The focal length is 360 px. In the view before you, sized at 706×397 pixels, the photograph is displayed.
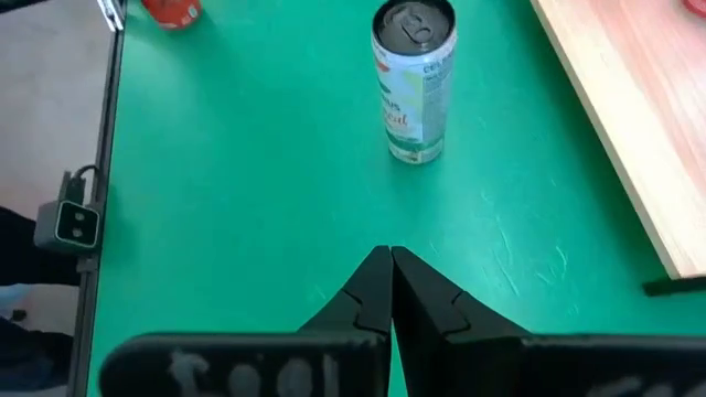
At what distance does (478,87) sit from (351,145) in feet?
0.502

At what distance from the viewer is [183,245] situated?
0.378m

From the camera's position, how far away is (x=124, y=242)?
39.1 cm

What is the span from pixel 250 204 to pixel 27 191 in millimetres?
314

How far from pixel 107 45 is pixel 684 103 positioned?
2.295ft

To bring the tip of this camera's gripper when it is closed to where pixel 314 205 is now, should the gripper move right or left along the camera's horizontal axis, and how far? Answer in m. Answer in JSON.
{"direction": "left", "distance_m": 0.052}

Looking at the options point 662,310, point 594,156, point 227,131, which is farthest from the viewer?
point 227,131

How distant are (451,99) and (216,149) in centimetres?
27.2

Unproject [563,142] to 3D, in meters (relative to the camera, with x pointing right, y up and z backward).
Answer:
(0.208, 0.057, -0.355)

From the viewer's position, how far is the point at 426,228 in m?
0.345

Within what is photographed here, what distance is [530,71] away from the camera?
0.390 metres

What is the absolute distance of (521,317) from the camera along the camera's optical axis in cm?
30.4

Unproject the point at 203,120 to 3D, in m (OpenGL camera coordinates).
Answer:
(-0.183, 0.096, -0.433)

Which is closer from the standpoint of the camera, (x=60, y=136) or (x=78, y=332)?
(x=78, y=332)

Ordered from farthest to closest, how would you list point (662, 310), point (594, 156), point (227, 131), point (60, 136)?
1. point (60, 136)
2. point (227, 131)
3. point (594, 156)
4. point (662, 310)

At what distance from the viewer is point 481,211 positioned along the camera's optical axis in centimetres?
34.3

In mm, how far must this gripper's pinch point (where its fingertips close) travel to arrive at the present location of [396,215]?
247

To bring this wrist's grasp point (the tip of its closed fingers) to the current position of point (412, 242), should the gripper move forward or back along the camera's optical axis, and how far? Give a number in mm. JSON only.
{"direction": "forward", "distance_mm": 233}

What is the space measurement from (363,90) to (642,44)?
0.272 metres

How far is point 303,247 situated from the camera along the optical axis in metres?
0.357

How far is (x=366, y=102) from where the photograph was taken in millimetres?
407

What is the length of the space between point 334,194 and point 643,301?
28.6 centimetres

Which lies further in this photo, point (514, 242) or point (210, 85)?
point (210, 85)

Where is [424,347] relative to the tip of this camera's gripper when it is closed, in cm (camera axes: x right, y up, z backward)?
(0.3, -1.1, 3.9)

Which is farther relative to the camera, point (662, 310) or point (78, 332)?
point (78, 332)

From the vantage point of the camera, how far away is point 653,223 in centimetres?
27.5

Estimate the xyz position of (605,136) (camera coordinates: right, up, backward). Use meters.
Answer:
(0.217, 0.055, -0.308)
